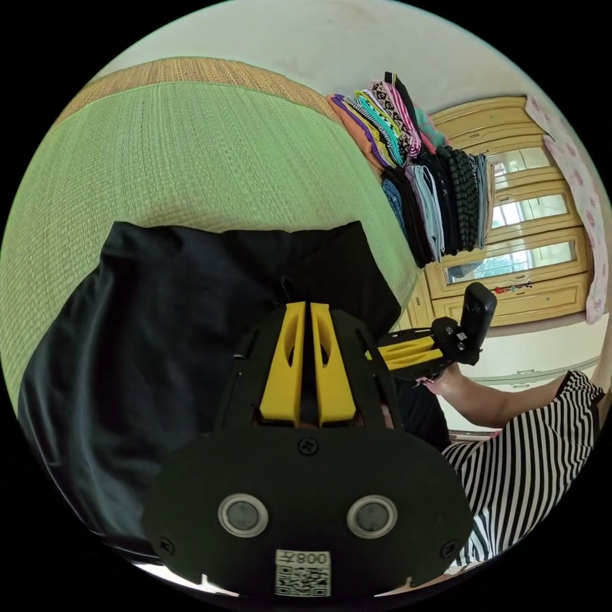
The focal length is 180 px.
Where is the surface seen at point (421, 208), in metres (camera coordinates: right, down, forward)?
(0.419, -0.391, 0.535)

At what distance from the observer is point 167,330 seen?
0.427 ft

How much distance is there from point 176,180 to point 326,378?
25.3 cm

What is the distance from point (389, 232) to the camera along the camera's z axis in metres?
0.498

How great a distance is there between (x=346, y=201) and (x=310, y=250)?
0.212 meters

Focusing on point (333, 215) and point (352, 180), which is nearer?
point (333, 215)

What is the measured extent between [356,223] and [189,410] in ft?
1.345

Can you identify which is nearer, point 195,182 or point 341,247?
point 195,182

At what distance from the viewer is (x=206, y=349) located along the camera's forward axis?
0.497ft

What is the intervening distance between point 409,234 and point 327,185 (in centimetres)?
43.8

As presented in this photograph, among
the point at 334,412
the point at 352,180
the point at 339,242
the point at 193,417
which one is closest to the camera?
the point at 334,412

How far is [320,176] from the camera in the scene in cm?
31.0

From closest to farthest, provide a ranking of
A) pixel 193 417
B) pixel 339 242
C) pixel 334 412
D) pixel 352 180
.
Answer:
pixel 334 412 → pixel 193 417 → pixel 339 242 → pixel 352 180

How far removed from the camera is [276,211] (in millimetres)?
232

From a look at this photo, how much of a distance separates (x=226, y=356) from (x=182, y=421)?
0.263 feet

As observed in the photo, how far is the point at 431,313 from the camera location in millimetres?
1590

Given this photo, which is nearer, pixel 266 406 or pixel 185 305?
pixel 266 406

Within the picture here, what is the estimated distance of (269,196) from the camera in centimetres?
22.6

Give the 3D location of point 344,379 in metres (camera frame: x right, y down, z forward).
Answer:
(0.015, 0.029, 0.074)

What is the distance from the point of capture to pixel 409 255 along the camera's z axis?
0.605 metres

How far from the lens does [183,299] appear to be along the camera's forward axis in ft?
0.463

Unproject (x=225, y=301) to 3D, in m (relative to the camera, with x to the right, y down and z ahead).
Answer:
(-0.083, -0.010, 0.166)

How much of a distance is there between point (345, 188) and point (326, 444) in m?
0.473
